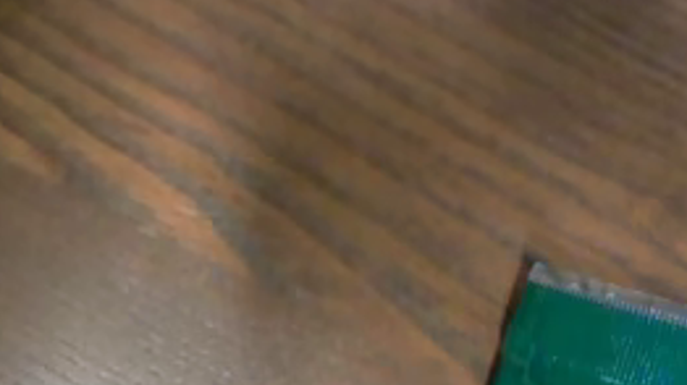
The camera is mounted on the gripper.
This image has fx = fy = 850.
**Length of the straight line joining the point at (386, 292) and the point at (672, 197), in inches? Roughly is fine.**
About 3 inches, straight-line.

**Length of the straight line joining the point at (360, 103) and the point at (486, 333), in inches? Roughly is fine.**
About 3 inches, straight-line.

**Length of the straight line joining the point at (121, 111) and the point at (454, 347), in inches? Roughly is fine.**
About 4 inches, straight-line.

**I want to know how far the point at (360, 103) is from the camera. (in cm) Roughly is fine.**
Close to 24 centimetres.

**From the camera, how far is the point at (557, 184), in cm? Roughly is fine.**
About 24 centimetres from the camera.

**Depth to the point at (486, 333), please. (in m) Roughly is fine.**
0.24 metres, roughly.

